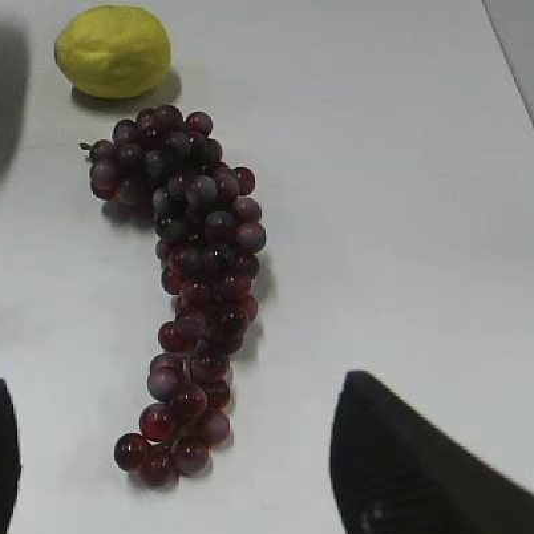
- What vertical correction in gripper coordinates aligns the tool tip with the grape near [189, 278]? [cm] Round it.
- down by 7 cm
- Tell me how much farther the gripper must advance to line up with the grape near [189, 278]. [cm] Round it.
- 25 cm
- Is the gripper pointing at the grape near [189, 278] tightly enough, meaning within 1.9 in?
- no
